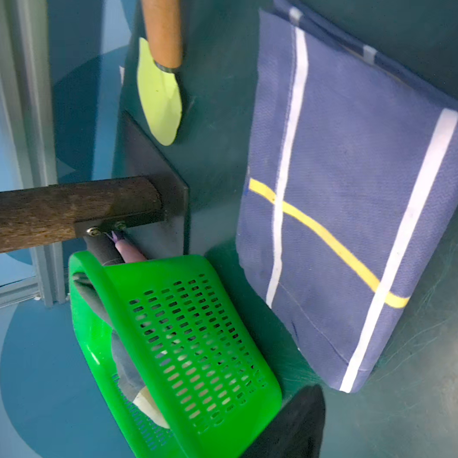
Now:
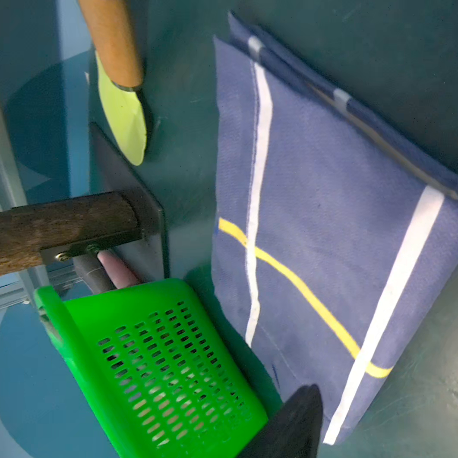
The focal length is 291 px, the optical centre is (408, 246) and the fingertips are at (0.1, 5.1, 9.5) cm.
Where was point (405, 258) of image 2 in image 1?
[424, 179]
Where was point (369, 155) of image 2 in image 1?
[395, 90]
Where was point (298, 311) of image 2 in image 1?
[320, 262]
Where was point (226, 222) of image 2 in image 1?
[256, 182]
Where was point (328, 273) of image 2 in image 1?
[352, 215]
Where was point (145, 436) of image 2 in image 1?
[174, 398]
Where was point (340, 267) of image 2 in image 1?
[363, 206]
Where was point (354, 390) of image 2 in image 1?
[373, 325]
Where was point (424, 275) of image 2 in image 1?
[441, 193]
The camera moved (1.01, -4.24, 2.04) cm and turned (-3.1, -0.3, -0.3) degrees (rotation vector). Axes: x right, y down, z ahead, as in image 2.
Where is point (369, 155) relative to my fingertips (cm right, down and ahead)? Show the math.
Same point in image 1: (395, 90)
Lens distortion: small, but non-square pixels can throw off triangulation
Estimated depth ≈ 12.2 cm
Right of the camera ≈ -1.6 cm
Down from the camera ≈ -3.6 cm
From the fingertips = (right, down, depth) - fingertips = (-1.6, -3.6, 12.2) - (0.1, 5.1, 9.5) = (-1.7, -8.7, 2.7) cm
If I closed now, would that point be between the fingertips? no
